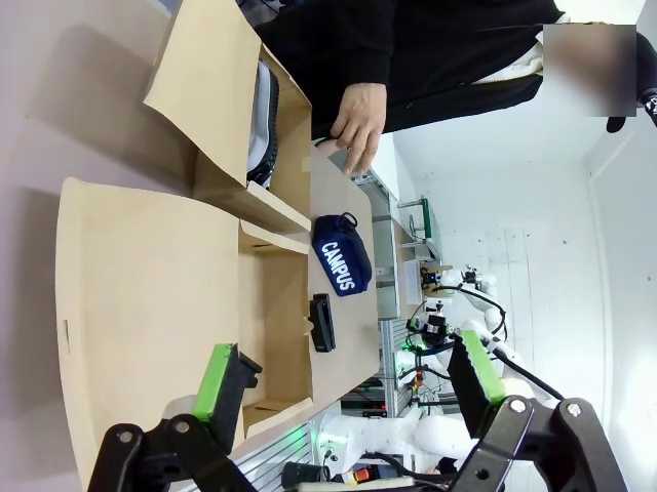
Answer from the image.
How much distance lies between the surface at (644,251) and the surface at (593,478), point to point? -> The segment joining the surface at (644,251) and the surface at (593,478) has a length of 345 centimetres.
Please tell me whether the surface at (377,408) or the surface at (498,391) is farther from the camera. -> Out of the surface at (377,408) and the surface at (498,391), the one further from the camera is the surface at (377,408).
For this image, determine the depth of the surface at (330,261). -> From the viewpoint of this photo, the surface at (330,261) is 84 centimetres away.
